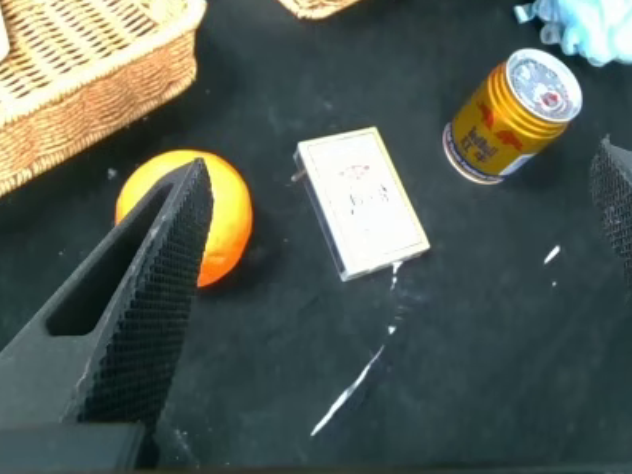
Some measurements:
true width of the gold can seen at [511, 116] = 6.1 cm.
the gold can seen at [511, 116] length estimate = 10.7 cm.
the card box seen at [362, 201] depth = 34.7 cm.
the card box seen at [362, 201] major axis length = 9.9 cm.
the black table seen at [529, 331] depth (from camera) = 36.2 cm.
